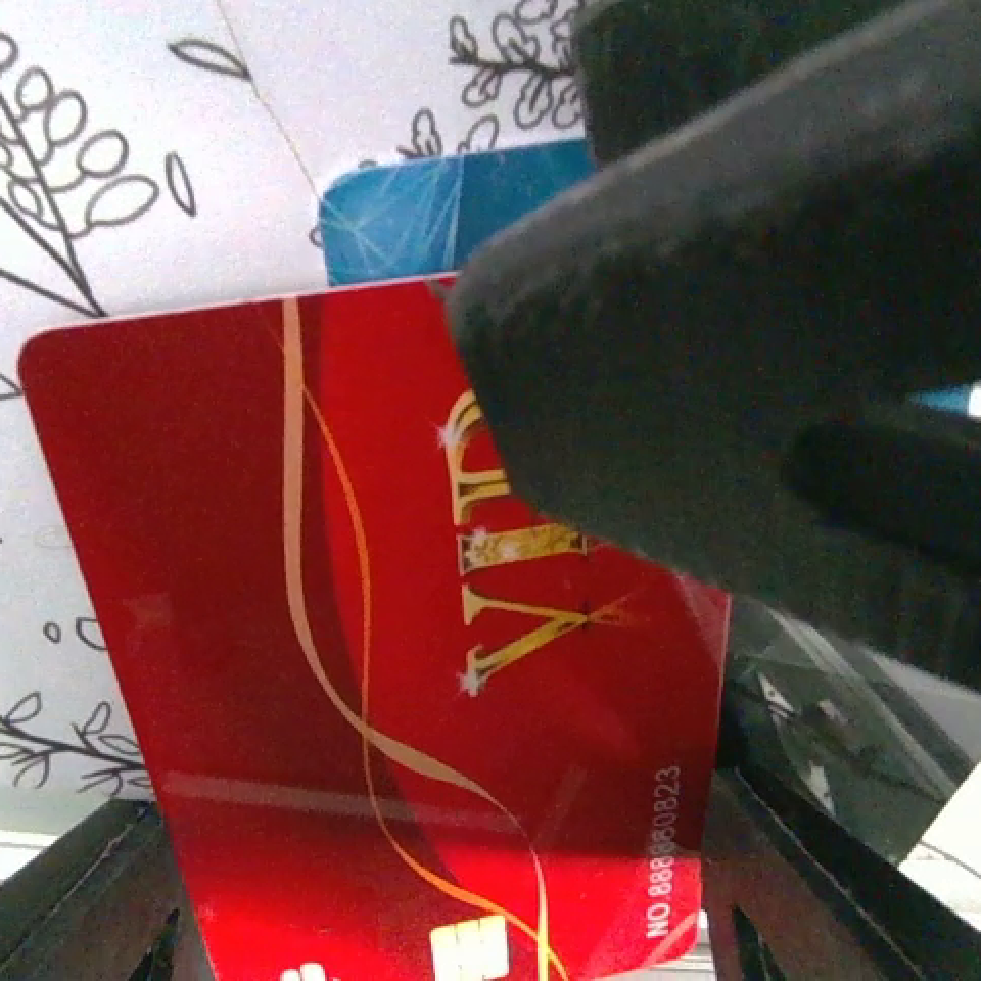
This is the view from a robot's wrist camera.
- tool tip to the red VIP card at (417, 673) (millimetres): 27
